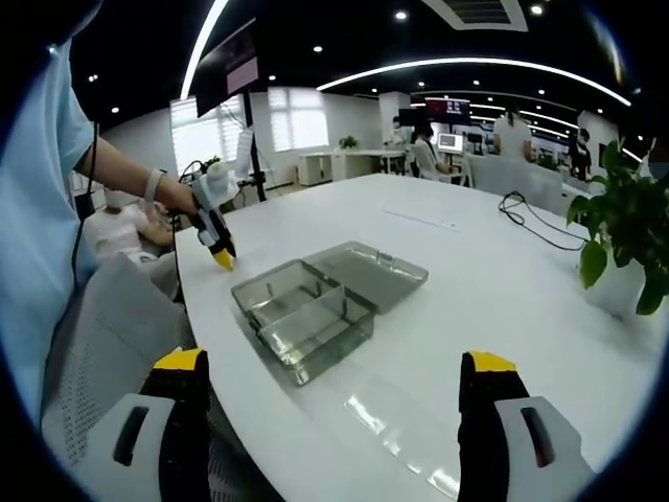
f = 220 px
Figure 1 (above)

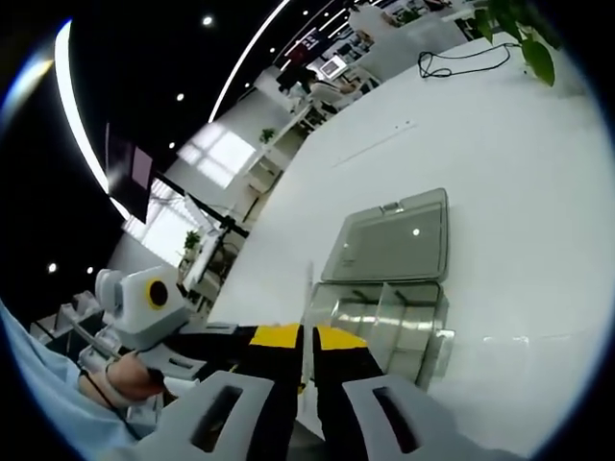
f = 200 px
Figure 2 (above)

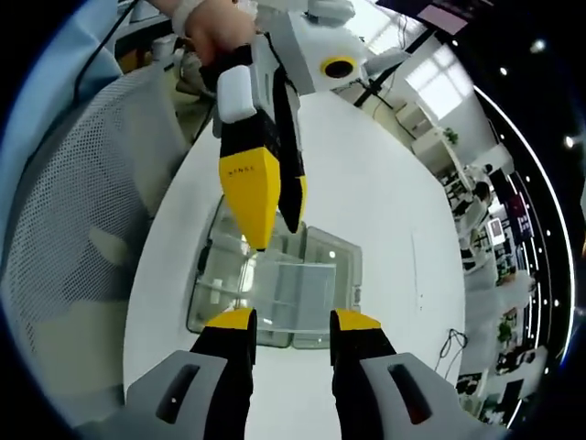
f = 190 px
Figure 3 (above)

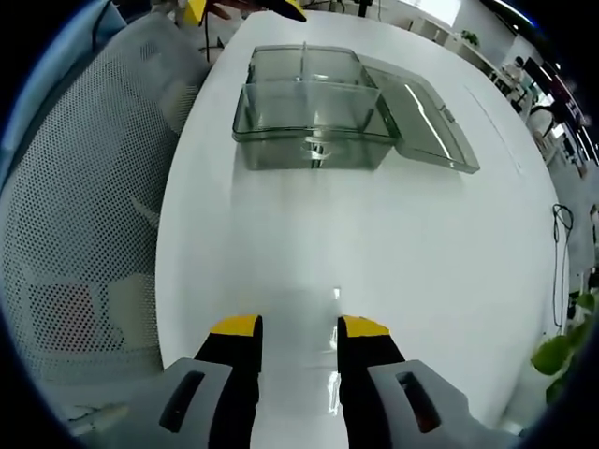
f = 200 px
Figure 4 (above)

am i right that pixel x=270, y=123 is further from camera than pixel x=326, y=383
yes
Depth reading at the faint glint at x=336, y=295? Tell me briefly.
Approximately 129 millimeters.
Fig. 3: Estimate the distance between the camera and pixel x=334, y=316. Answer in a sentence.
It's about 99 millimeters away.
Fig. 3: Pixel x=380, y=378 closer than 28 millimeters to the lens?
no
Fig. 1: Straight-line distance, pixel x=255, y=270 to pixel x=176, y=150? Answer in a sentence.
I get 4735 millimeters.
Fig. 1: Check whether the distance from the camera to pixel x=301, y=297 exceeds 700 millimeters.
no
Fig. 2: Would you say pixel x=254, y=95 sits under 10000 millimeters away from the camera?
yes
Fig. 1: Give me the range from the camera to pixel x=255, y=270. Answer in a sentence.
I'd say 403 millimeters.
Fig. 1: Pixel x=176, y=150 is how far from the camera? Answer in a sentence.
It's 3254 millimeters away.
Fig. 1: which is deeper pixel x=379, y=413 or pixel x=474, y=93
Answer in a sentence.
That's pixel x=474, y=93.
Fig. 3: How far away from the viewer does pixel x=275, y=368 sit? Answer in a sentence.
The camera is 205 millimeters from pixel x=275, y=368.
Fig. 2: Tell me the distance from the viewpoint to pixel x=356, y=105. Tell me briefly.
Roughly 813 millimeters.
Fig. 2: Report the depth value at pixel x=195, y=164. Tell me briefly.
Approximately 4218 millimeters.
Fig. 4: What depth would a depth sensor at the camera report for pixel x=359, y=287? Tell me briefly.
131 millimeters or so.
